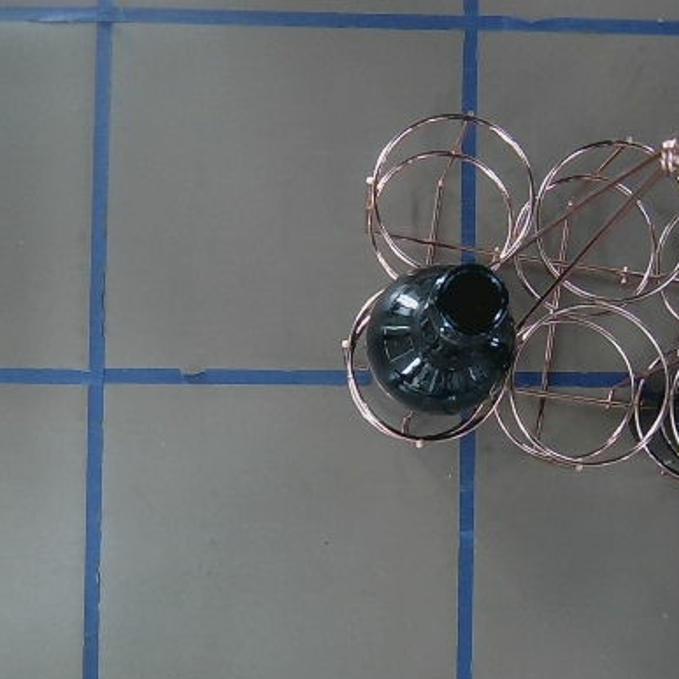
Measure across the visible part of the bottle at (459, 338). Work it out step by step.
True size: about 6.8 cm
Edge pixels: (367, 338), (514, 338)
Size in the image = 514 - 367 = 147 px
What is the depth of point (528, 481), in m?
0.539
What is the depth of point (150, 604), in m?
0.529
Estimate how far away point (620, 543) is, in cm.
54.0
